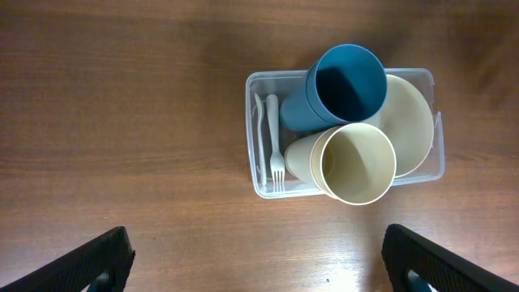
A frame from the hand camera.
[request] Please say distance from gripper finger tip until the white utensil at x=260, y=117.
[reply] 384 mm
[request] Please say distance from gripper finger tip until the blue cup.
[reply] 338 mm
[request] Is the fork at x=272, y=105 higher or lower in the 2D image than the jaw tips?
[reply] higher
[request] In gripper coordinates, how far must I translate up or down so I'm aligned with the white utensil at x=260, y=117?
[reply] 88 mm down
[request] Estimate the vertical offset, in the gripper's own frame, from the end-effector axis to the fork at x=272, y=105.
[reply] 68 mm down
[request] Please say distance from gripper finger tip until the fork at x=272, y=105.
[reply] 386 mm
